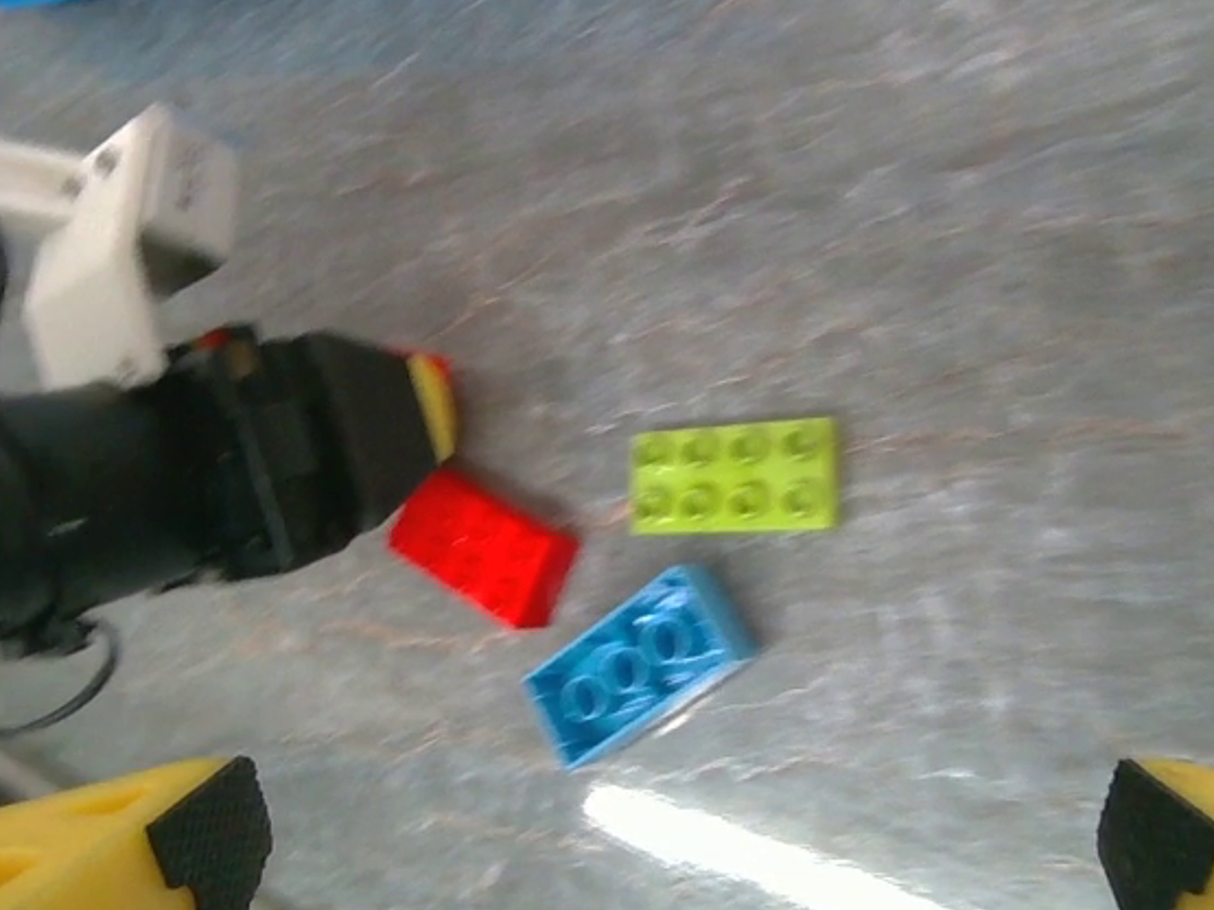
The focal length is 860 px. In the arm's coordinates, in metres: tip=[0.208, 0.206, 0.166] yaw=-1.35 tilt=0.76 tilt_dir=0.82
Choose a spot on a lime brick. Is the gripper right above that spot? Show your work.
Lime brick: at (753, 477)
Going straight down, the gripper lands at: (955, 686)
Offset right in the image ≈ -0.053 m
Offset up in the image ≈ 0.058 m
Image right, in the arm's axes = (cos(yaw), sin(yaw)) = (cos(-1.35), sin(-1.35)) = (0.219, -0.976)
Image up, in the arm's axes = (-sin(yaw), cos(yaw)) = (0.976, 0.219)
Move = offset right × image right + offset up × image up = -0.053 × (0.219, -0.976) + 0.058 × (0.976, 0.219) = (0.045, 0.064) m
New position = tip + move = (0.208, 0.206) + (0.045, 0.064) = (0.253, 0.270) m
Distance to move = √(0.045² + 0.064²) = 0.078 m
Lined up (within 0.02 m)? 0.078 ≥ 0.02, so no
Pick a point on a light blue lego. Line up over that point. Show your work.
Light blue lego: at (676, 637)
Going straight down, the gripper lands at: (955, 686)
Offset right in the image ≈ -0.075 m
Offset up in the image ≈ 0.012 m
Image right, in the arm's axes = (cos(yaw), sin(yaw)) = (cos(-1.35), sin(-1.35)) = (0.219, -0.976)
Image up, in the arm's axes = (-sin(yaw), cos(yaw)) = (0.976, 0.219)
Move = offset right × image right + offset up × image up = -0.075 × (0.219, -0.976) + 0.012 × (0.976, 0.219) = (-0.005, 0.076) m
New position = tip + move = (0.208, 0.206) + (-0.005, 0.076) = (0.203, 0.282) m
Distance to move = √((-0.005)² + 0.076²) = 0.076 m
Lined up already (within 0.02 m)? 0.076 ≥ 0.02, so no
